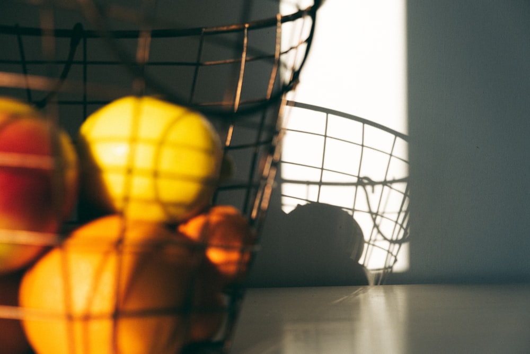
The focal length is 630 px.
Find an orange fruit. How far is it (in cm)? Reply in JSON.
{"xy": [207, 304], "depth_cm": 35.8}
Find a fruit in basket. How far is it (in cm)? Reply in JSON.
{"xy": [149, 159], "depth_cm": 33.9}
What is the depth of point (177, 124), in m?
0.350
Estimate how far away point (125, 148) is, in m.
0.339
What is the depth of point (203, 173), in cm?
35.0
